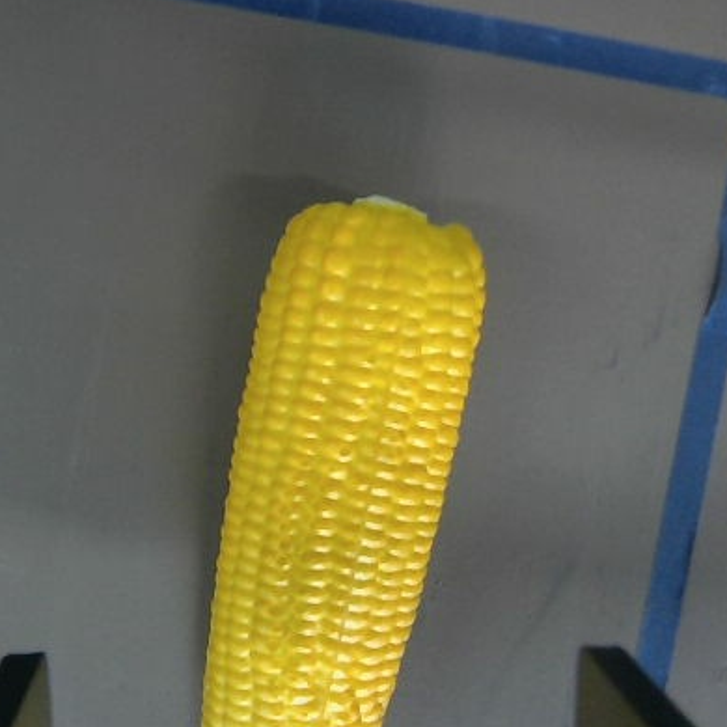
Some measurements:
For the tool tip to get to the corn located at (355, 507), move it 0.013m to the right, 0.023m up and 0.029m forward.
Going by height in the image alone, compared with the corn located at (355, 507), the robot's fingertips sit lower.
